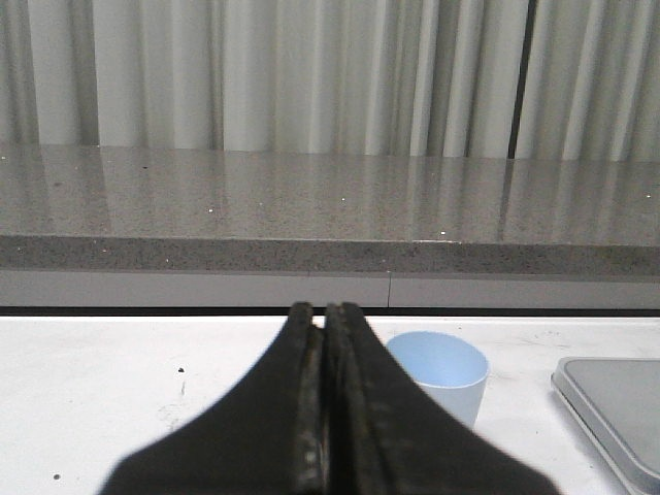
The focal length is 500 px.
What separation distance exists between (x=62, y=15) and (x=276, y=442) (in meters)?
1.201

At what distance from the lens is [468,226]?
2.127ft

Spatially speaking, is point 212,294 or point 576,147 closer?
point 212,294

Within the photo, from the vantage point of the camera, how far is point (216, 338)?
0.542 m

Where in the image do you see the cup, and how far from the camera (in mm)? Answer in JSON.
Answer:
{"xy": [442, 374], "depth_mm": 405}

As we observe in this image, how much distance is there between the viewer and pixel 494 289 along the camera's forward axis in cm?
60.8

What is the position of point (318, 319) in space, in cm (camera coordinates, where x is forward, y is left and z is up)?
(56.4, 1.4, -10.6)

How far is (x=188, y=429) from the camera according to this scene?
6.7 centimetres

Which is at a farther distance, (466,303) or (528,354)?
(466,303)

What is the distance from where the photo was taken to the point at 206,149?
116.3 centimetres

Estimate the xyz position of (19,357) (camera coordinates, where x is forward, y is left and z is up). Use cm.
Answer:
(49.5, 30.3, -12.9)

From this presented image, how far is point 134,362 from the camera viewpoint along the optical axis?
0.493 m

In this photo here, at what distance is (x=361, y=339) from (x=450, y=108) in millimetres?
1086

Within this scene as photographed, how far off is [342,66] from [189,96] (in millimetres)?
341

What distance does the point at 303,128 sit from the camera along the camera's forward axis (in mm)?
1152

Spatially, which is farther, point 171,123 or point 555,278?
point 171,123

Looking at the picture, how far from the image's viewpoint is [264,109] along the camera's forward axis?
1.144 meters

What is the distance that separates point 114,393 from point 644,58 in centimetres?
125.0
